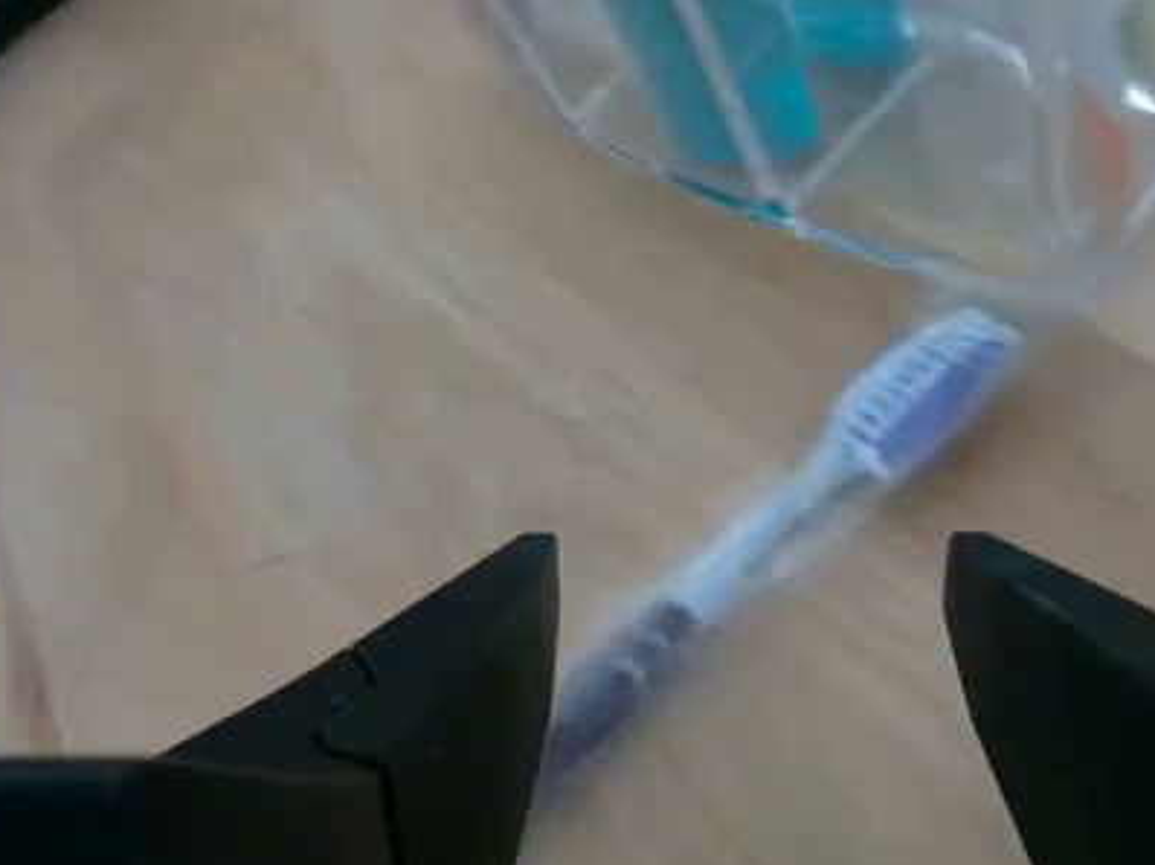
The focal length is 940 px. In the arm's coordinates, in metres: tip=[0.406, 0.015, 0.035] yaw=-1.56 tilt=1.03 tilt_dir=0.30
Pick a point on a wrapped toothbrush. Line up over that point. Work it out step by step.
Wrapped toothbrush: pixel (761, 547)
Where the gripper would land: (842, 663)
Error right in the picture: about -0.011 m
Error up in the picture: about 0.020 m
Picture right, in the arm's axes = (cos(yaw), sin(yaw)) = (cos(-1.56), sin(-1.56)) = (0.011, -1.000)
Picture up, in the arm's axes = (-sin(yaw), cos(yaw)) = (1.000, 0.011)
Move = error right * picture right + error up * picture up = -0.011 * (0.011, -1.000) + 0.020 * (1.000, 0.011) = (0.020, 0.011) m
Goal = tip + move = (0.406, 0.015) + (0.020, 0.011) = (0.426, 0.026) m
Length of the move = sqrt(0.020^2 + 0.011^2) = 0.023 m
Lined up before the move (within 0.02 m)? 0.023 >= 0.02, so no
